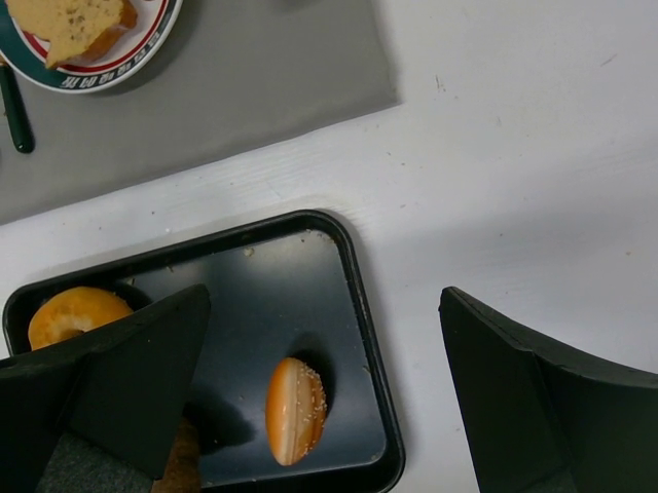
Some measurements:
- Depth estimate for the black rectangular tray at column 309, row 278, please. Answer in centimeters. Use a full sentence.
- The distance between the lens and the black rectangular tray at column 309, row 278 is 34.2 cm.
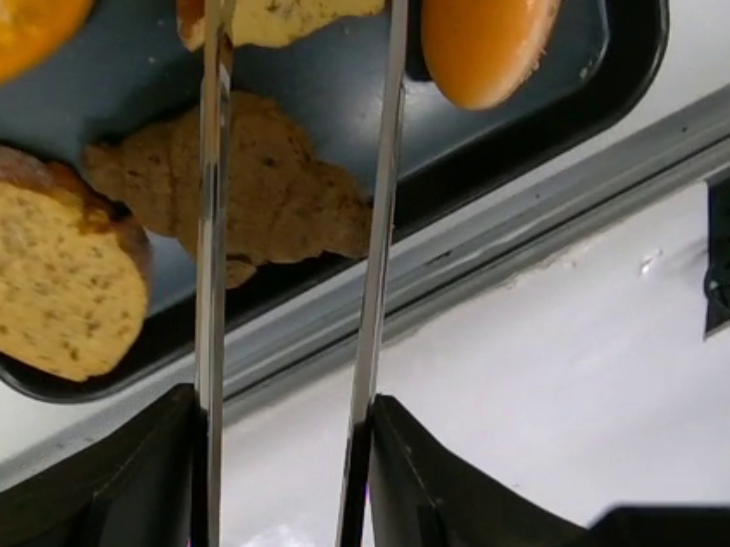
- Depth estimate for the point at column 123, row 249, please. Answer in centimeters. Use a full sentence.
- The distance between the lens and the point at column 123, row 249 is 27.5 cm.
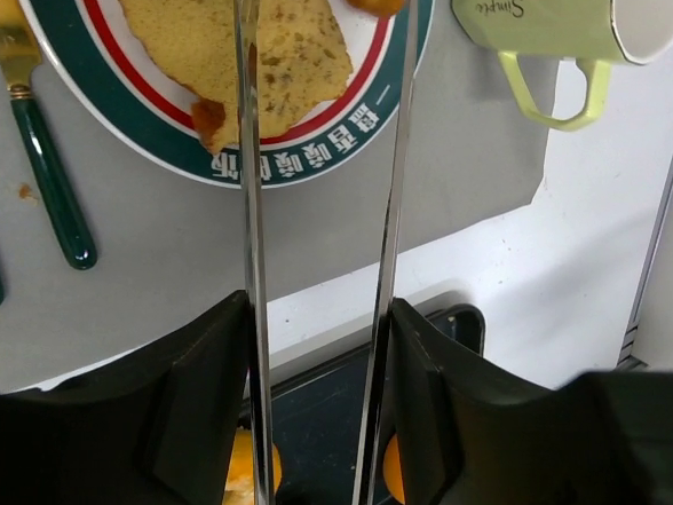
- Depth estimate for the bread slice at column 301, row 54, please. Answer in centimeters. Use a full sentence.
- The distance between the lens and the bread slice at column 301, row 54 is 21.3 cm.
